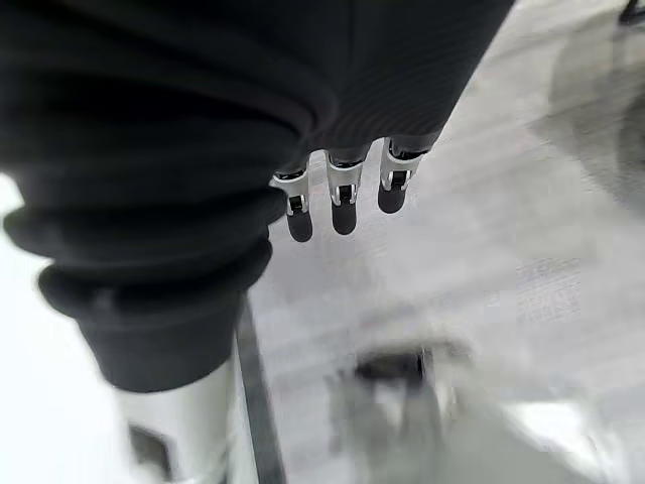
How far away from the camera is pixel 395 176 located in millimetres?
157

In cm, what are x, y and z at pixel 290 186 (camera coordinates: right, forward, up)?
(-0.7, 14.0, 3.1)

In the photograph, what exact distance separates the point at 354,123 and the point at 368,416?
59.8 cm

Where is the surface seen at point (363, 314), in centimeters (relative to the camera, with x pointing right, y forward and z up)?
(11.1, 63.0, -11.2)

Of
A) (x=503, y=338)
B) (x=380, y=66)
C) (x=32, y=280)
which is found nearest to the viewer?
(x=380, y=66)

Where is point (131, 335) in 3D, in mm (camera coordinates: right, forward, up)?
(-34, 61, -15)

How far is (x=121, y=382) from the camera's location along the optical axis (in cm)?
6.8

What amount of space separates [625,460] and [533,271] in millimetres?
330

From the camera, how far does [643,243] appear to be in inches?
22.86

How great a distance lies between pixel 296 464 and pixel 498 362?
1.334 feet

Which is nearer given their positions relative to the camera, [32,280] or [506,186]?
[32,280]

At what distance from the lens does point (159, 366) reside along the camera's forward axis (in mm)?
67

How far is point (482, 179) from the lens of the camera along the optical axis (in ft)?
2.172

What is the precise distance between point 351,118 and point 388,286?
582mm

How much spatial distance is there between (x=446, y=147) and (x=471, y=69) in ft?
2.271

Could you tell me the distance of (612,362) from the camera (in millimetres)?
542

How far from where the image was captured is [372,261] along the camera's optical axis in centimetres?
65.5

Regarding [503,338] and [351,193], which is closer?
[351,193]

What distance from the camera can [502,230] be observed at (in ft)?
2.067

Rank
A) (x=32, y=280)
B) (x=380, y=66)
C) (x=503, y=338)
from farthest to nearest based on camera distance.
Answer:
(x=503, y=338), (x=32, y=280), (x=380, y=66)

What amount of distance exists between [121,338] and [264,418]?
0.623 meters

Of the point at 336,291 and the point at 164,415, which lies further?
the point at 336,291

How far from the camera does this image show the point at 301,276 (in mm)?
672
